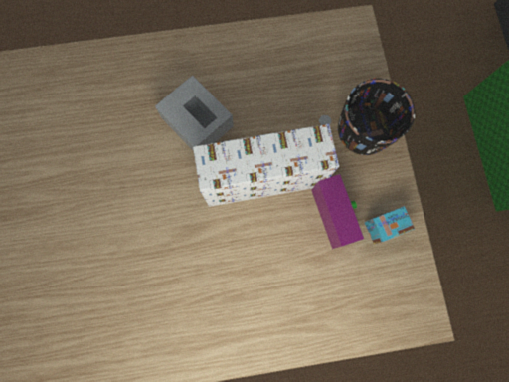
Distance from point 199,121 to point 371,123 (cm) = 34
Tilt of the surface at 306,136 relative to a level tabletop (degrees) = 0
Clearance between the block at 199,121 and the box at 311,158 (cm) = 3
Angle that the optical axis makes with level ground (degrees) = 78
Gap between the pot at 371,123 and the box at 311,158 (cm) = 5
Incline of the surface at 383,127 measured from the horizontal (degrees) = 1
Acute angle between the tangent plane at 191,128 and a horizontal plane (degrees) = 0
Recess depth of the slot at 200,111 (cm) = 5
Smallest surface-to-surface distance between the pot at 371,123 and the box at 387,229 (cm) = 11
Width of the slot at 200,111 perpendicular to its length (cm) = 3
